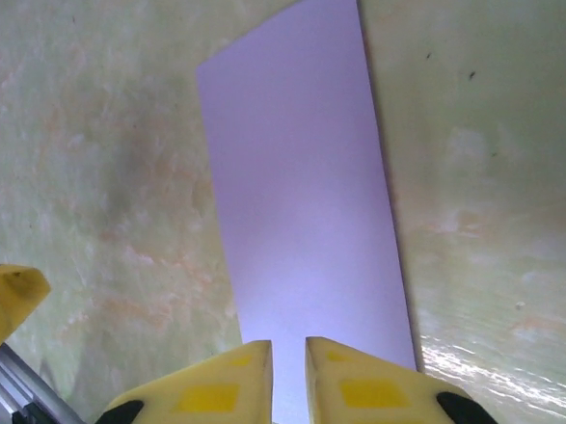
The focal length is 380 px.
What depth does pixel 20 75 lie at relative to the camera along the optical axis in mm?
352

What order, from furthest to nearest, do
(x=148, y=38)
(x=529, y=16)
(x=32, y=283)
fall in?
(x=148, y=38) > (x=32, y=283) > (x=529, y=16)

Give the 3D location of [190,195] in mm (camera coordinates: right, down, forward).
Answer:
(-55, -10, 222)

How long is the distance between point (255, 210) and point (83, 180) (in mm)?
185

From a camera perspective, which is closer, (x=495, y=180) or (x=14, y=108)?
(x=495, y=180)

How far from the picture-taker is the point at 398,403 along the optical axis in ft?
0.207

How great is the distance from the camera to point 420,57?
0.442 ft

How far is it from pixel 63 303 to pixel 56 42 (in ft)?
0.771

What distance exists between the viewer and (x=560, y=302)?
119mm

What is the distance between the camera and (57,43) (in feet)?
0.986

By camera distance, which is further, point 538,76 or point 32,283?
point 32,283

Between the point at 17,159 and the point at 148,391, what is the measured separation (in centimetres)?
41.4

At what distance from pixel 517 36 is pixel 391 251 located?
0.278 feet

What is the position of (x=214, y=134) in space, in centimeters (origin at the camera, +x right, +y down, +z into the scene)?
(-3.7, -4.2, 20.4)

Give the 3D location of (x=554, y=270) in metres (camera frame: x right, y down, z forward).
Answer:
(0.087, 0.019, 0.119)

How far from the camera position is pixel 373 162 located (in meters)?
0.151

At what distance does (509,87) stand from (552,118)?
1.6 cm

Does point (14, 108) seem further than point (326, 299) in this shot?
Yes

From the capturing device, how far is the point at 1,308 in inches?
5.97

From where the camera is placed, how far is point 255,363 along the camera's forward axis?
77mm

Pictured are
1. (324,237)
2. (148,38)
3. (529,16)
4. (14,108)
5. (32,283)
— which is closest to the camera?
(529,16)

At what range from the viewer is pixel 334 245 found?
0.548 ft

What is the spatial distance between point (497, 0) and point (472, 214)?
7.0 centimetres
